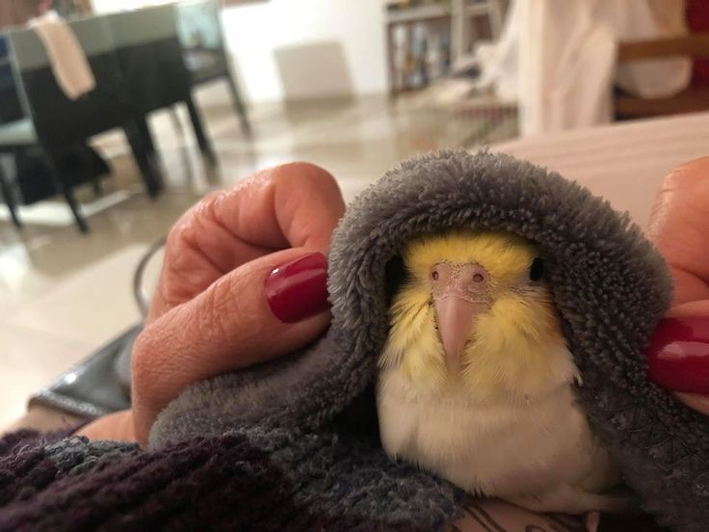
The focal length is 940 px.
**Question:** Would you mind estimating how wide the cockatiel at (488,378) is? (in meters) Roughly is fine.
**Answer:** ~0.06 meters

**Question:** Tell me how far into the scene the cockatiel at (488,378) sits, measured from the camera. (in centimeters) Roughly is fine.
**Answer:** ~27 centimeters

